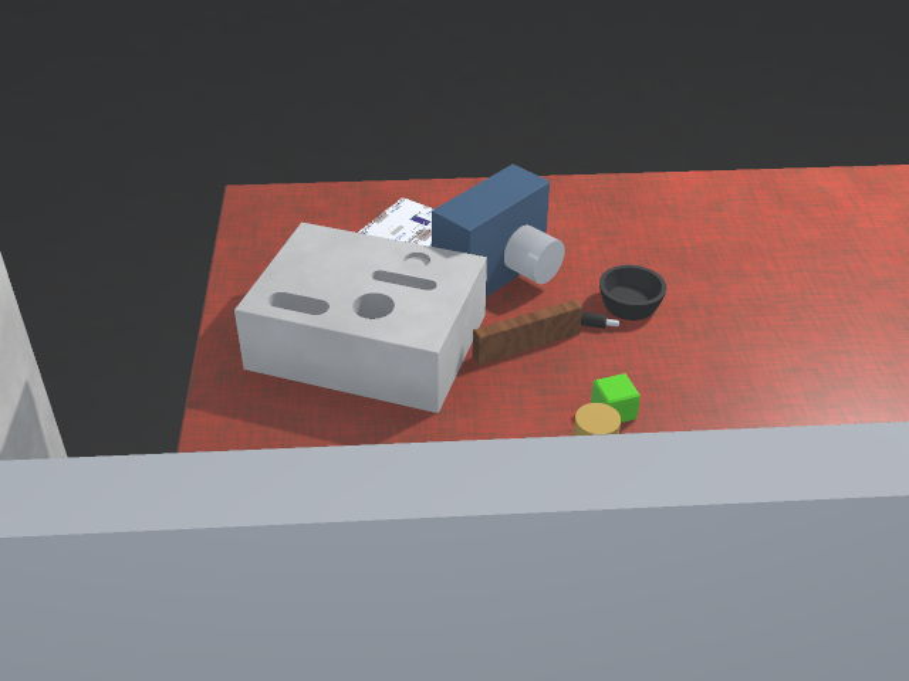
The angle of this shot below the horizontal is 40°.
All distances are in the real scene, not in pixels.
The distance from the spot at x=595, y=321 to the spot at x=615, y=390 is 10.5 cm.
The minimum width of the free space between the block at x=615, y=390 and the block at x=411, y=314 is 10.8 cm.
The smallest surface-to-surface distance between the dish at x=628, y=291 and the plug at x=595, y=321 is 0.9 cm.
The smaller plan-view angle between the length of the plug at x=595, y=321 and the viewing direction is 78°.
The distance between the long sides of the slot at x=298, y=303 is 1.9 cm.
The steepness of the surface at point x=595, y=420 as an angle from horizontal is 0°.
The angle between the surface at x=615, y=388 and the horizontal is 0°.
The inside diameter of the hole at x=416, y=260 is 2.1 cm.
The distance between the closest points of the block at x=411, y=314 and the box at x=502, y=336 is 0.6 cm.
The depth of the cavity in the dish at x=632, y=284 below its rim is 1.6 cm.
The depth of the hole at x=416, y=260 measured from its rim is 0.4 cm.
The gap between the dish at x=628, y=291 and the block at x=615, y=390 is 9.0 cm.
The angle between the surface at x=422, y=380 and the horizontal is 90°.
